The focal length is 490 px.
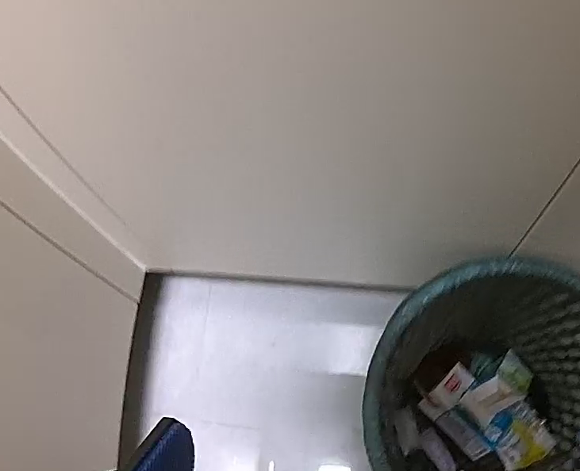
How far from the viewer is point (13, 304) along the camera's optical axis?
1.229 feet

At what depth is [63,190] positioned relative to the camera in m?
0.426

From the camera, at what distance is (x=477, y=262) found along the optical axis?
418mm

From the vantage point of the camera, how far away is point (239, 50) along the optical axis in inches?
9.65

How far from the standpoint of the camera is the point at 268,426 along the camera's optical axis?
2.051 ft

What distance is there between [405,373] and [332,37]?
1.339ft

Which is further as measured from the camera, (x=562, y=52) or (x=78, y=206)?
(x=78, y=206)

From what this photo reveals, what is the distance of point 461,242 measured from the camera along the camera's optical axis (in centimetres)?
41.9

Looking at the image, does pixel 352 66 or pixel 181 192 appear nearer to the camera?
pixel 352 66

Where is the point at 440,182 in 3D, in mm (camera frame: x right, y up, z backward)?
(106, 39, -337)

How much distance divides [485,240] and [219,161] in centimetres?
23.9

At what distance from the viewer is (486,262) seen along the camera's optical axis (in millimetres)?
416

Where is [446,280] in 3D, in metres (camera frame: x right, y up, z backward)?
(0.137, -0.039, -0.414)

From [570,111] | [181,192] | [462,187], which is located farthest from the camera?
[181,192]

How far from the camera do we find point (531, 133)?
263mm

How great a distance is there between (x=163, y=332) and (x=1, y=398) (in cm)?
35.3

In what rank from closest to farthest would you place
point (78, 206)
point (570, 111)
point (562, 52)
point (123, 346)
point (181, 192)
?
1. point (562, 52)
2. point (570, 111)
3. point (181, 192)
4. point (78, 206)
5. point (123, 346)

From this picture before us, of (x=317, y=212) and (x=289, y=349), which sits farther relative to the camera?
(x=289, y=349)

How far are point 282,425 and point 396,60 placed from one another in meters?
0.523

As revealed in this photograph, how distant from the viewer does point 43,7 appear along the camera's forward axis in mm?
219

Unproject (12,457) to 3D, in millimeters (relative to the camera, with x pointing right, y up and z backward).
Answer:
(-262, -184, -357)

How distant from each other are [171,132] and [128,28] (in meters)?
0.099

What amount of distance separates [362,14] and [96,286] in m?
0.417
